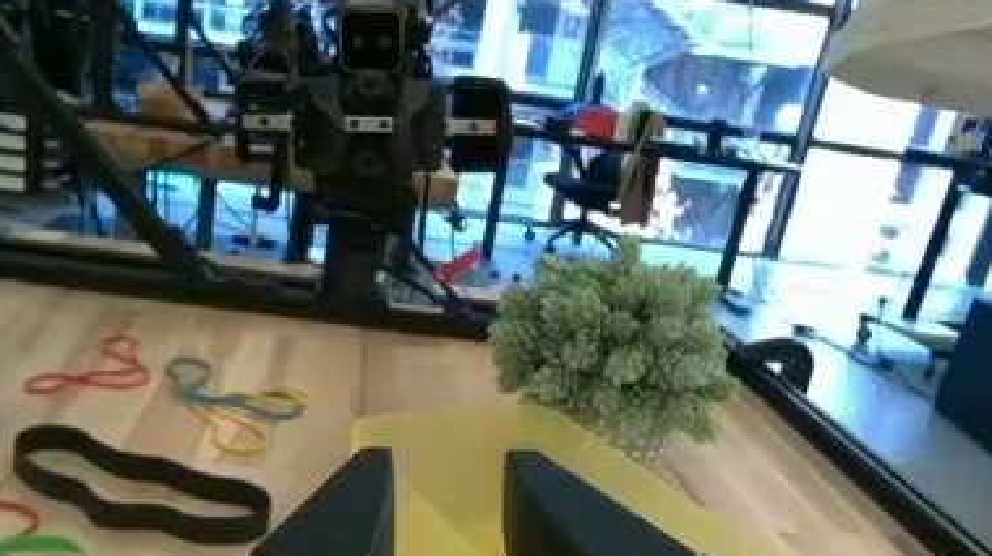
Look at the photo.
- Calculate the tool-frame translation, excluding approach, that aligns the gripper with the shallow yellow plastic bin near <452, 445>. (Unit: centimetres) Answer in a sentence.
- Aligning the claw with the shallow yellow plastic bin near <452, 445> in the end effector's frame takes 2.4 cm to the right and 14.9 cm down.
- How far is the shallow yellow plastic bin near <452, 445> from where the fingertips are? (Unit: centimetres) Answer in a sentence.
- The distance separating the shallow yellow plastic bin near <452, 445> from the fingertips is 34.2 cm.
